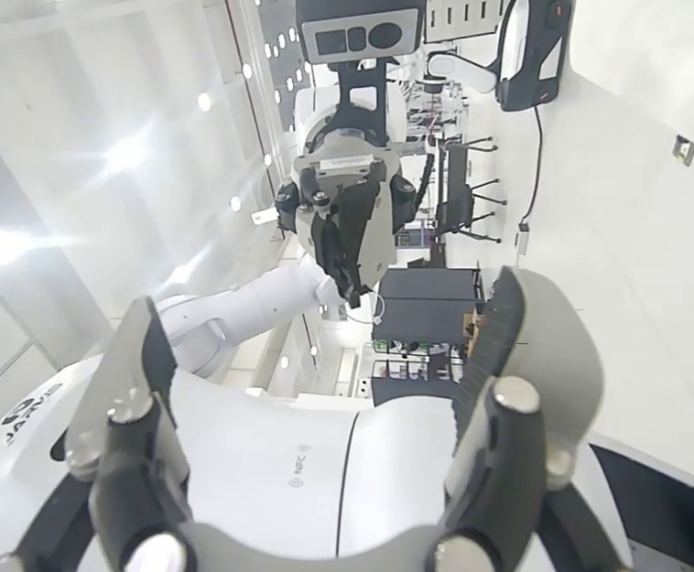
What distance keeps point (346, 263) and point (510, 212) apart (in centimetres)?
418.6

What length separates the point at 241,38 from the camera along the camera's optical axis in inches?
255.58

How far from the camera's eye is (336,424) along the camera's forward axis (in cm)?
38.1

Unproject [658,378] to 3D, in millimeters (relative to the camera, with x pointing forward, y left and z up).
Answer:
(1661, -1180, -352)

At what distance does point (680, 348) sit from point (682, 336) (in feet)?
0.143

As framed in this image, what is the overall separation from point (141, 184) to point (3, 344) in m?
2.352

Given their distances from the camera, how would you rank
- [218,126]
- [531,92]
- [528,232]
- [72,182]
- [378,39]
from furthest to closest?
[218,126] > [72,182] > [528,232] > [531,92] > [378,39]

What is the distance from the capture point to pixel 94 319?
441.9 centimetres

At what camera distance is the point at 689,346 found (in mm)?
1476

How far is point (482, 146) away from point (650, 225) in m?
3.165

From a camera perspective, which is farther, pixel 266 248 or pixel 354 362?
pixel 266 248

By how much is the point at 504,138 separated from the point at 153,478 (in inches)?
181.06

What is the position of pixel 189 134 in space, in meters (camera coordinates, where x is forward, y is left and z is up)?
(5.655, 2.273, 2.170)

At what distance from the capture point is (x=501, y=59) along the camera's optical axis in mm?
2871

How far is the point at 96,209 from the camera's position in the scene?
442.5 cm

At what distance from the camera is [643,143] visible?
179.0 cm

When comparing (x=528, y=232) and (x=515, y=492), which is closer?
(x=515, y=492)

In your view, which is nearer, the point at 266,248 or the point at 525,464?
the point at 525,464

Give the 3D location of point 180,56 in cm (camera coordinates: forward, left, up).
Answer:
(540.3, 230.8, 316.9)

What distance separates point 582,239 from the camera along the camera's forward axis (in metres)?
2.398

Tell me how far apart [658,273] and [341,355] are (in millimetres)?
4965

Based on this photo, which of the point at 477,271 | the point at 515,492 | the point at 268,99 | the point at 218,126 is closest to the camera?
the point at 515,492

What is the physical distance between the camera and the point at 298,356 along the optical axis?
6258 millimetres
